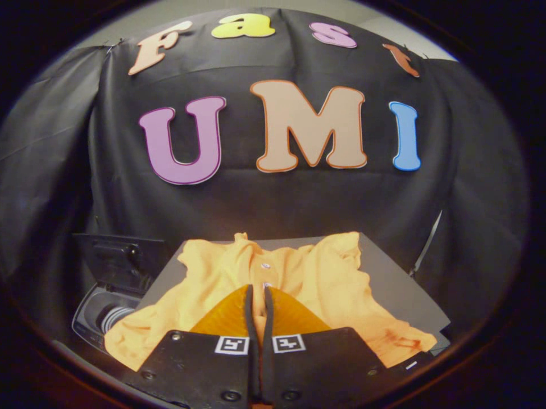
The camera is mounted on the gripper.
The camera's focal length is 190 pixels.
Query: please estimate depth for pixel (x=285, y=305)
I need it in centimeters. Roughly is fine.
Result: 11 centimeters.
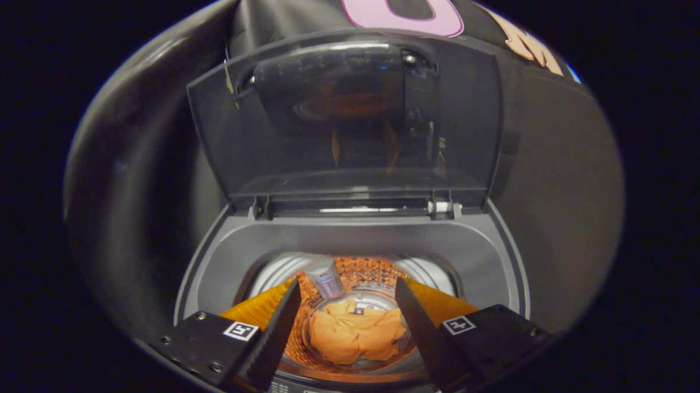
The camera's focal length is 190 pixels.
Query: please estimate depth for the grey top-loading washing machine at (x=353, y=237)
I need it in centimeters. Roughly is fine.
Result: 21 centimeters.
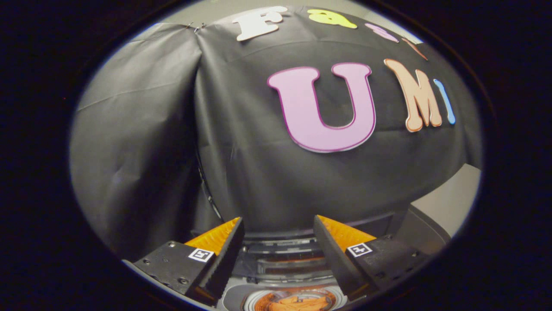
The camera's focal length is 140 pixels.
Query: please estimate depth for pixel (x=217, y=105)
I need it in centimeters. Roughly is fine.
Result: 38 centimeters.
